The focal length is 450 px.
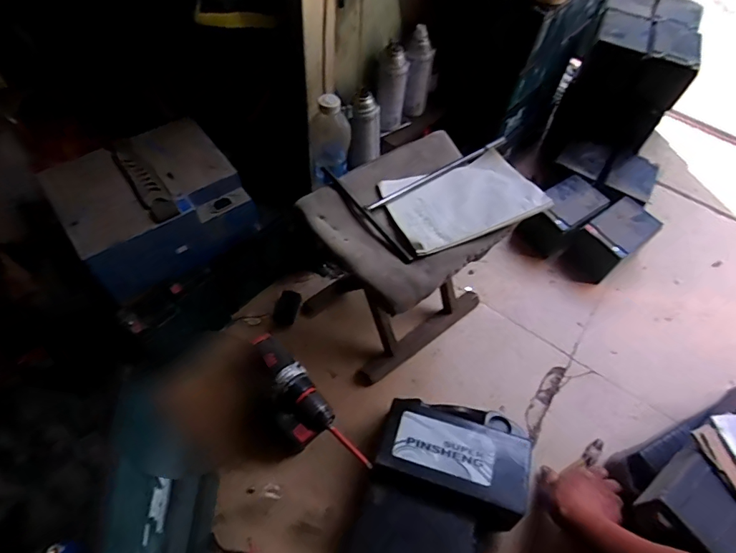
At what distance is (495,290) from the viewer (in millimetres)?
905

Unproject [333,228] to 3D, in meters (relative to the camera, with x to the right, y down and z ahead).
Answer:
(-0.046, -0.066, 0.620)

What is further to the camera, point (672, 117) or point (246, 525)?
point (672, 117)

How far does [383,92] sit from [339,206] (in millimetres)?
304

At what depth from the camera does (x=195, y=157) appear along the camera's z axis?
651 millimetres

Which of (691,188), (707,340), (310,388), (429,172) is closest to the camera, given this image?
(310,388)

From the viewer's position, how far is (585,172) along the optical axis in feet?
3.216

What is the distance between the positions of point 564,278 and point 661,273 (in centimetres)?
21.9

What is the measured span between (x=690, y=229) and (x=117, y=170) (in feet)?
4.006

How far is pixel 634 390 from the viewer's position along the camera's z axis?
0.822 m

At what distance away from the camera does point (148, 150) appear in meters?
0.656

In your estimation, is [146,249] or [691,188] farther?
[691,188]

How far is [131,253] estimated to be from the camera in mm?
594

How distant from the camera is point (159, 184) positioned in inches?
24.40

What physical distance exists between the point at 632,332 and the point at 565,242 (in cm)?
22.0

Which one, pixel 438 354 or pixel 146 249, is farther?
pixel 438 354

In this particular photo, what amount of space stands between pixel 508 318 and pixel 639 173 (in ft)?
1.560

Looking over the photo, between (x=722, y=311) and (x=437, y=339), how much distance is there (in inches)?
24.75

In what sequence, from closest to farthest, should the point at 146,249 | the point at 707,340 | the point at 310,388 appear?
1. the point at 310,388
2. the point at 146,249
3. the point at 707,340

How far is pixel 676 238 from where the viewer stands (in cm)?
102.7

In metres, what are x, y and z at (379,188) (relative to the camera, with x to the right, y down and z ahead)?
(0.016, -0.128, 0.663)

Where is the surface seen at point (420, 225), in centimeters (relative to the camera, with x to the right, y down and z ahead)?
(7.3, -7.0, 63.3)

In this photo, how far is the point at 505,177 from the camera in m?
0.677
